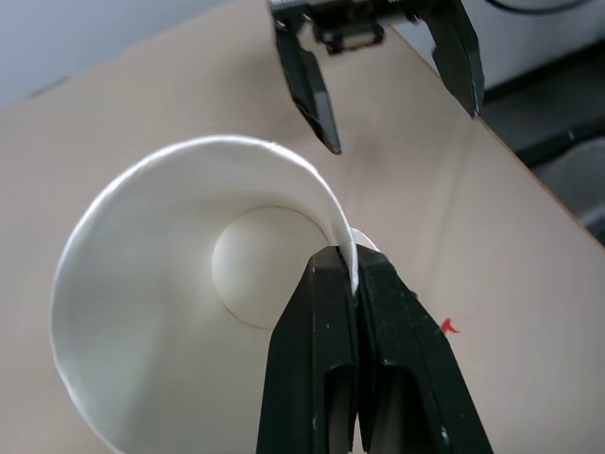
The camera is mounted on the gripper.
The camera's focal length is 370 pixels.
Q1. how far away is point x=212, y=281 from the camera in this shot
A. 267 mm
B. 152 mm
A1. B

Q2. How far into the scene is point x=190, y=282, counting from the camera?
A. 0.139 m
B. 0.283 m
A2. A

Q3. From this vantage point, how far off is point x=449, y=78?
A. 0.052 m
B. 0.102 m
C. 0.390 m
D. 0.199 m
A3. D

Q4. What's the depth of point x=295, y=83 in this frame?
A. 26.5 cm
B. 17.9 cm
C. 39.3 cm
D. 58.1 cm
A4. B

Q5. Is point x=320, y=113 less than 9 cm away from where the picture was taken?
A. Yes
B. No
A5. B

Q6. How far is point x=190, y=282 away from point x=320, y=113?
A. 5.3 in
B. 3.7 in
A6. B

